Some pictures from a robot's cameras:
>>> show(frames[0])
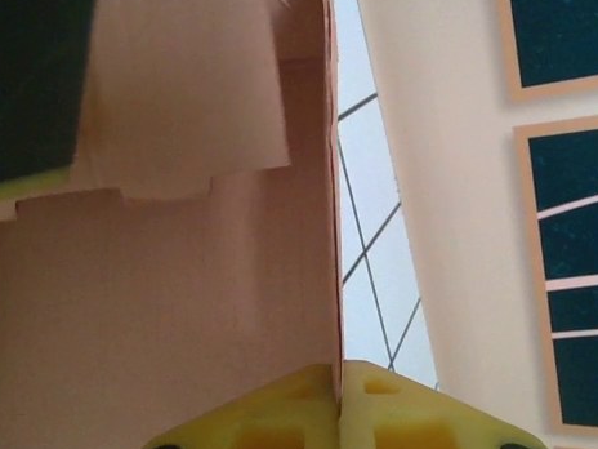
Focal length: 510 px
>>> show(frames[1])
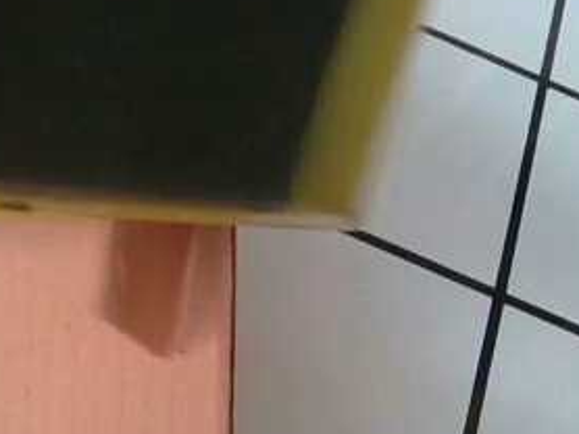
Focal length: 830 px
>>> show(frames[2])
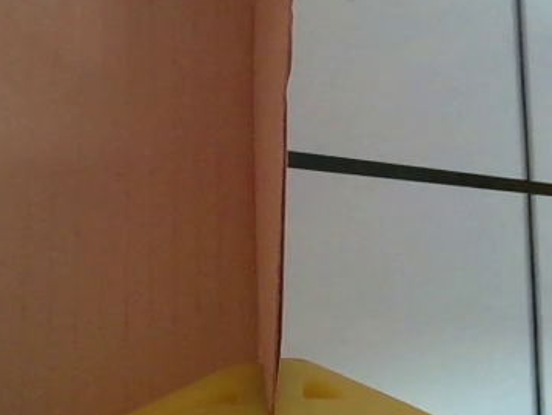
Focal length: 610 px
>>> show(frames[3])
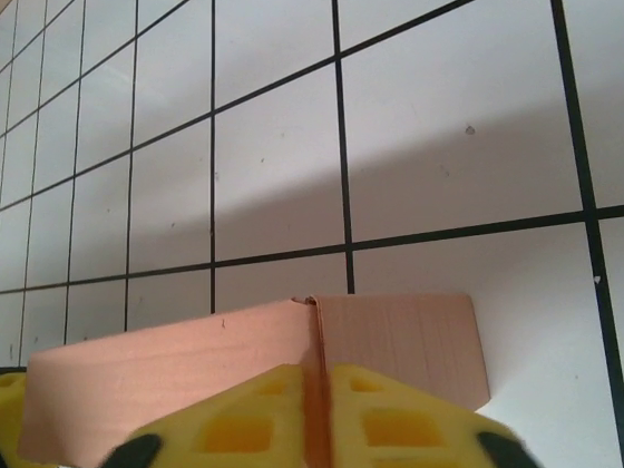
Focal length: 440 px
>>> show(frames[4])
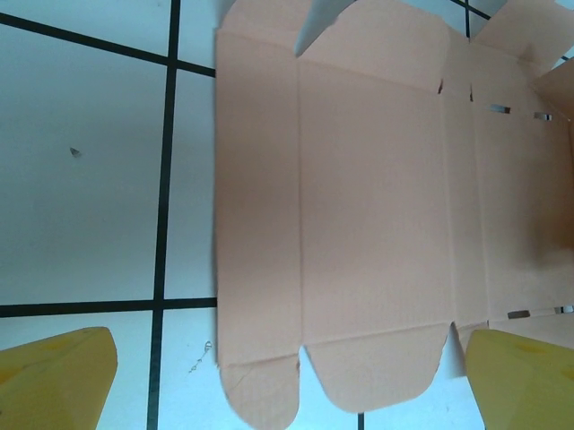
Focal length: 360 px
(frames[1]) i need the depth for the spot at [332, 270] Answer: Approx. 25.0 cm
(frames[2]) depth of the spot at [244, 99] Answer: Approx. 12.9 cm
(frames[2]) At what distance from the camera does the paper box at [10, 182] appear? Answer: Approx. 10.5 cm
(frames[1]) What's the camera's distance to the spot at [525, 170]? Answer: Approx. 29.5 cm
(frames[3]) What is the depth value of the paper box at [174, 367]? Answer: Approx. 11.8 cm
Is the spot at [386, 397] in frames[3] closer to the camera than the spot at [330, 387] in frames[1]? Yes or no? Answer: Yes
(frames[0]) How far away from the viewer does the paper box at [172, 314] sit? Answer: Approx. 13.2 cm
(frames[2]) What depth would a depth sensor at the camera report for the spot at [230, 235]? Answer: Approx. 12.5 cm
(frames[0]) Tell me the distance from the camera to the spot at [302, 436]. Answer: Approx. 6.9 cm
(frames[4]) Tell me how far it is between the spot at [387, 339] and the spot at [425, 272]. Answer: Approx. 4.6 cm
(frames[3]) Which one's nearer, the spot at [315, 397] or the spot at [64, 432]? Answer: The spot at [315, 397]
